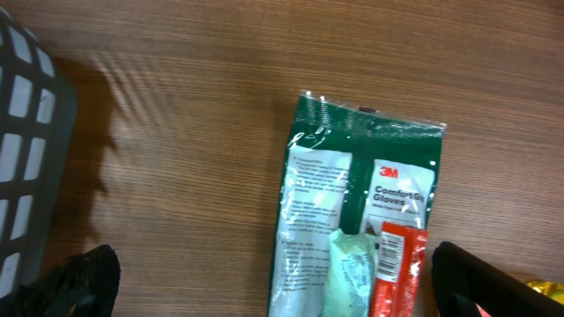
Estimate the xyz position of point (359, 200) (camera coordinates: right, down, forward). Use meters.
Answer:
(0.063, 0.034, 0.235)

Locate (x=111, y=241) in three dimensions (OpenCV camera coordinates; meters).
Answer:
(-0.138, 0.066, 0.228)

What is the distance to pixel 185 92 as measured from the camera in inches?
9.51

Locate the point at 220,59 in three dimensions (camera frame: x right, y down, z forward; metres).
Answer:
(-0.054, -0.086, 0.247)

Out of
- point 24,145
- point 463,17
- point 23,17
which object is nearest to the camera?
point 24,145

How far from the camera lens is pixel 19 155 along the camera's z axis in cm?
16.7

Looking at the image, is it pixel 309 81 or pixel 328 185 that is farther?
pixel 309 81

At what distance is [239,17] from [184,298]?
24.3cm

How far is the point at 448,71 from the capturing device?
0.27 metres

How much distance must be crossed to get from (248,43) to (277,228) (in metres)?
0.16

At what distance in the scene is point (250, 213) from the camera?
24.2 centimetres

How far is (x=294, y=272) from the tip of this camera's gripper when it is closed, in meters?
0.14

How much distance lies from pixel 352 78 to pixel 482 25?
0.15 m

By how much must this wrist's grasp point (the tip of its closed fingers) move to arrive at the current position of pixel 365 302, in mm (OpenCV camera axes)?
(59, 67, 104)

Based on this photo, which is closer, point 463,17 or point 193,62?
point 193,62

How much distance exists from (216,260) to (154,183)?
3.19 inches

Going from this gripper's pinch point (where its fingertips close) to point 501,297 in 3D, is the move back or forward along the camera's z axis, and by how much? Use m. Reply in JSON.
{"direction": "back", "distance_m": 0.035}

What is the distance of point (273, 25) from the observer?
254 millimetres

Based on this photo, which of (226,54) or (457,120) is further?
(457,120)

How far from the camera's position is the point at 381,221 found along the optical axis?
237 millimetres

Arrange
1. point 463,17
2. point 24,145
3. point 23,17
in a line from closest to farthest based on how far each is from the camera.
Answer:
point 24,145
point 23,17
point 463,17

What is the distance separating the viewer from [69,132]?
22.6 cm

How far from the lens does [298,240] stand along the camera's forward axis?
0.23 m

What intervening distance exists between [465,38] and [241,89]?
222 millimetres

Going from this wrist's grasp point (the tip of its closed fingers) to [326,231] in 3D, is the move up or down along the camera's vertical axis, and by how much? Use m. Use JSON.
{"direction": "down", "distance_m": 0.024}

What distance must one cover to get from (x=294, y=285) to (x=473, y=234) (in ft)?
0.58

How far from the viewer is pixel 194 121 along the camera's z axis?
24.1 cm
